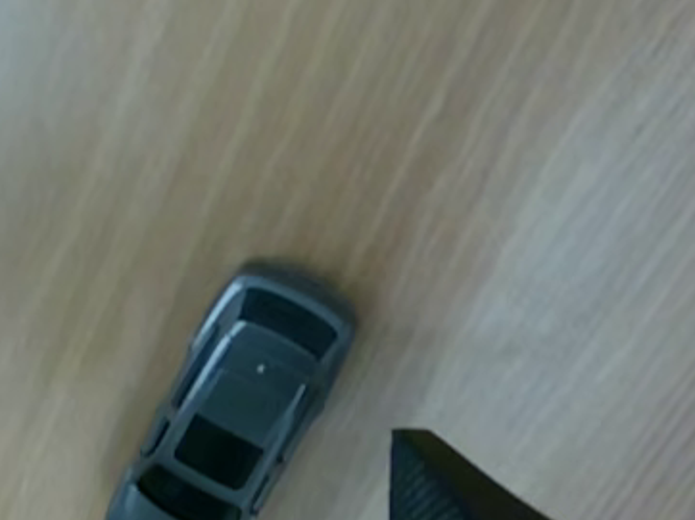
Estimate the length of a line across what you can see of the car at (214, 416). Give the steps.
Real span ~ 2.5 cm
Endpoints: (169, 393), (290, 455)
Span in pixels = sqrt((290 - 169)**2 + (455 - 393)**2) = 136 px
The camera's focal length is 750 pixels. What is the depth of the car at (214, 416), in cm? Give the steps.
Distance = focal length * real span / span in pixels = 750 * 2.5 / 136 = 13.8 cm
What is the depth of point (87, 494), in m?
0.159
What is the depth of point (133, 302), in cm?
14.7
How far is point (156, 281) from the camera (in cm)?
14.5
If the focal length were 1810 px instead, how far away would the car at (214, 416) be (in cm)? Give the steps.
Distance = focal length * real span / span in pixels = 1810 * 2.5 / 136 = 33.3 cm
